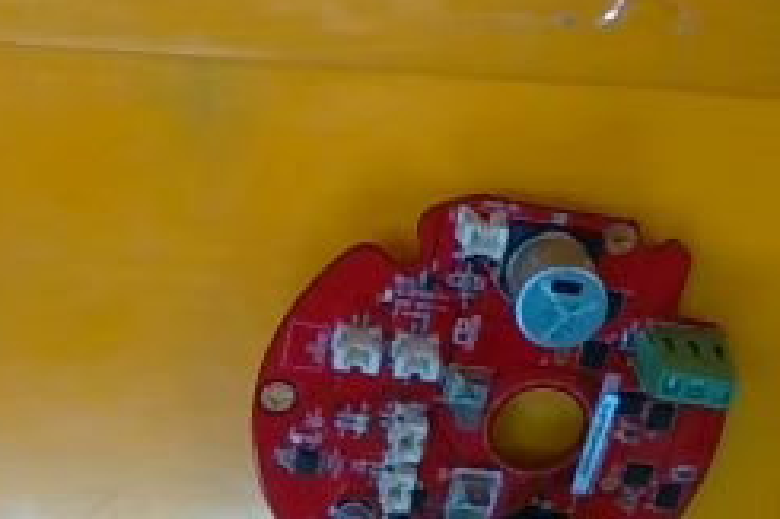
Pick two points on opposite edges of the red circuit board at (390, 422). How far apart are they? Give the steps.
Real size ≈ 7.3 cm
Endpoints: (256, 450), (634, 374)
Apparent size = sqrt((634 - 256)^2 + (450 - 374)^2) = 386 px
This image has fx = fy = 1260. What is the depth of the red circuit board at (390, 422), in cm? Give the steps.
Depth = focal length * real size / apparent size = 1260 * 7.3 / 386 = 23.8 cm
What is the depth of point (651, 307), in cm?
23.7
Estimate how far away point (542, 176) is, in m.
0.233
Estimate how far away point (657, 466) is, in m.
0.250
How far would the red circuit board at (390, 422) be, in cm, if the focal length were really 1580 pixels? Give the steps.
Depth = focal length * real size / apparent size = 1580 * 7.3 / 386 = 29.9 cm
